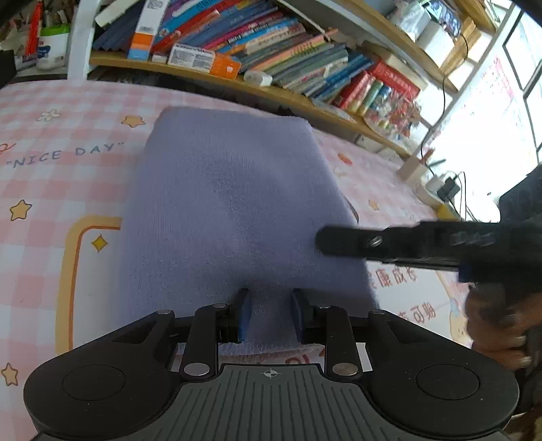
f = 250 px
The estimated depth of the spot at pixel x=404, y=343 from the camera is 7.0 cm.
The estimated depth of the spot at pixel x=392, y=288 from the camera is 28.7 cm.
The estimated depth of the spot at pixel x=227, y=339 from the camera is 9.1 cm.
